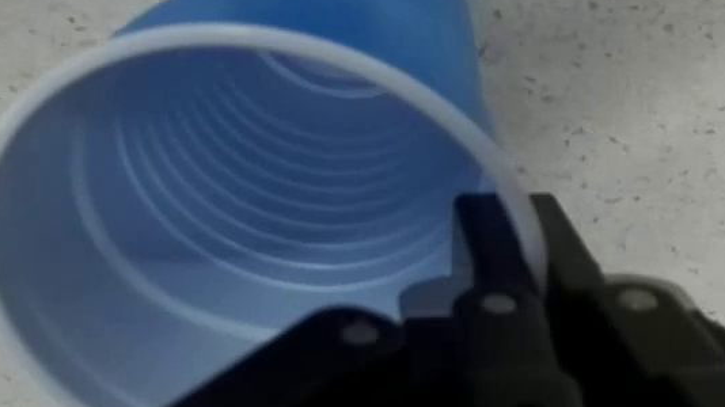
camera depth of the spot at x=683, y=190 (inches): 11.3
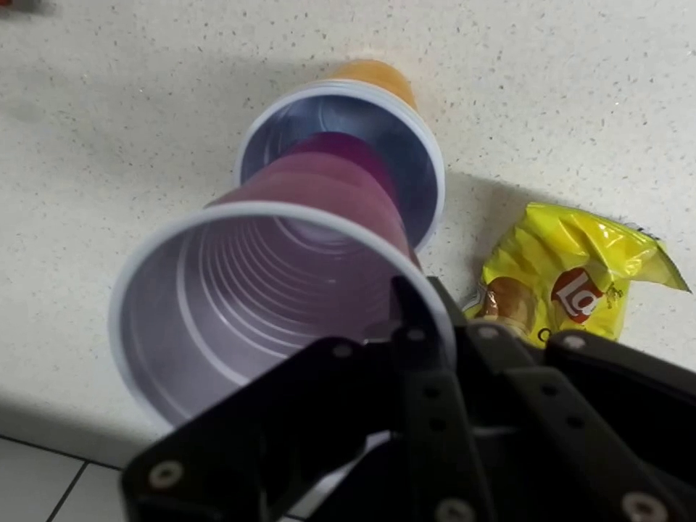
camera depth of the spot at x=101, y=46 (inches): 13.3
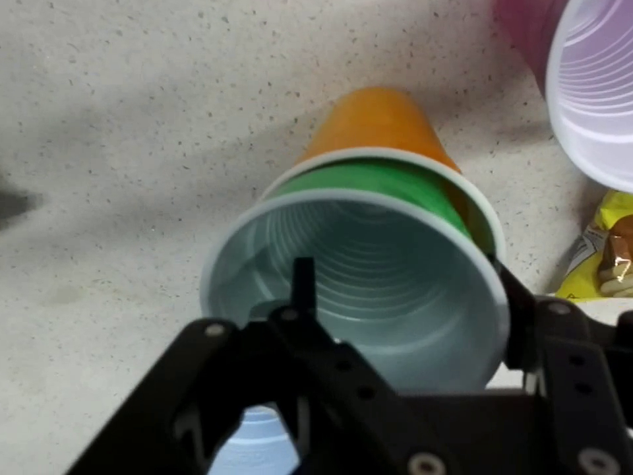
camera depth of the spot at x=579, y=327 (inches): 4.6
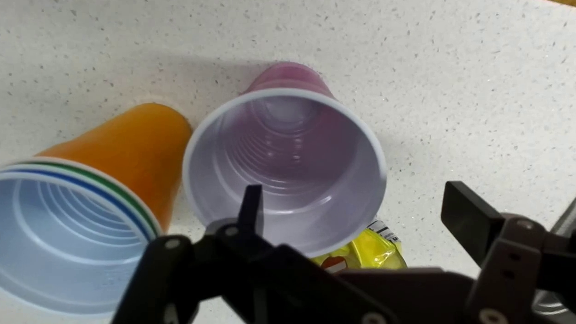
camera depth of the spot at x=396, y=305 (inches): 3.3
